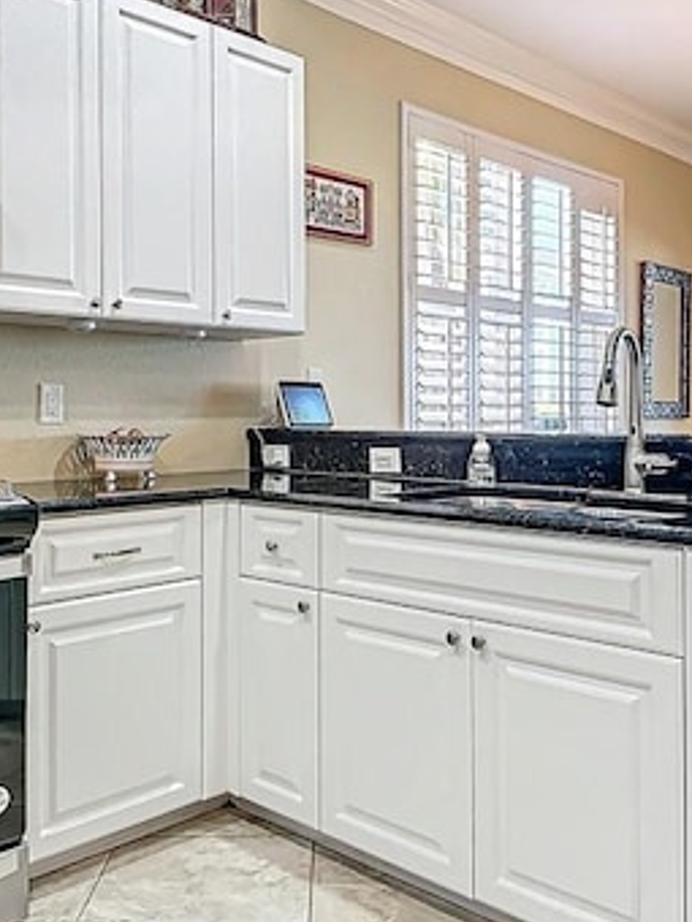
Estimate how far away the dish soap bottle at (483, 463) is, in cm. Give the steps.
Edge pixels: (482, 433), (482, 487)
True size ≈ 14.6 cm
Size in the image = 487 - 433 = 54 px
Focal length ≈ 1000 px
Depth = focal length × true size / size in the image = 1000 × 14.6 / 54 = 270.4 cm
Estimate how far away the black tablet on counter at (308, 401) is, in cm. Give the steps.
Edge pixels: (277, 404), (330, 404)
True size ≈ 18.1 cm
Size in the image = 330 - 277 = 53 px
Depth = focal length × true size / size in the image = 1000 × 18.1 / 53 = 341.5 cm
